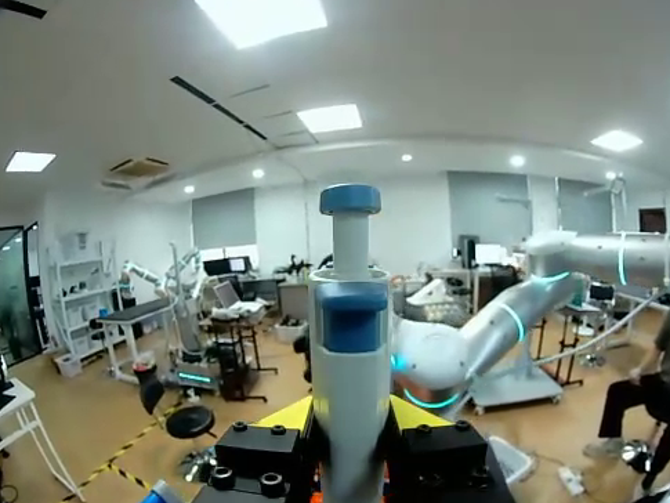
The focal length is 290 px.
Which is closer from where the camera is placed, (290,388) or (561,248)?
(561,248)

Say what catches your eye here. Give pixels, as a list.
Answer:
- grey-and-blue plastic pipette (348, 359)

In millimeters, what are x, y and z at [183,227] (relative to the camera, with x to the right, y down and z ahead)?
(-3344, -616, 5863)

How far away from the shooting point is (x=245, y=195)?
5748 mm

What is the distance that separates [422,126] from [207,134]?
8.034 feet

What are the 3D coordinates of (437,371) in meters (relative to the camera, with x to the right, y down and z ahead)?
(0.136, 0.156, 0.349)

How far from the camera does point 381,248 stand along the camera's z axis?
209.35 inches

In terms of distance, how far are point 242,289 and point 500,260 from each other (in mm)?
4851

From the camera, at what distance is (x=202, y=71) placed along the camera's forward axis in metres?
1.68

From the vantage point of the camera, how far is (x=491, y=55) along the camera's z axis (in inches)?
61.43

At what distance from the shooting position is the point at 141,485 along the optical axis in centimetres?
104.0

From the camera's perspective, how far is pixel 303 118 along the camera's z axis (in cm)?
277.4

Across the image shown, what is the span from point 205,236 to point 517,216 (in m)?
6.43

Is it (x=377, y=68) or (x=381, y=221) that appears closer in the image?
(x=377, y=68)

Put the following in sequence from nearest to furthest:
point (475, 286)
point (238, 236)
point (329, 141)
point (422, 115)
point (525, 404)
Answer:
point (525, 404) < point (422, 115) < point (329, 141) < point (475, 286) < point (238, 236)

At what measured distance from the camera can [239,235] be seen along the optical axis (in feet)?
19.02

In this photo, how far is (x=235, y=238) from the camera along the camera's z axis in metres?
5.82

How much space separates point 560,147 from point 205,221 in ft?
21.88
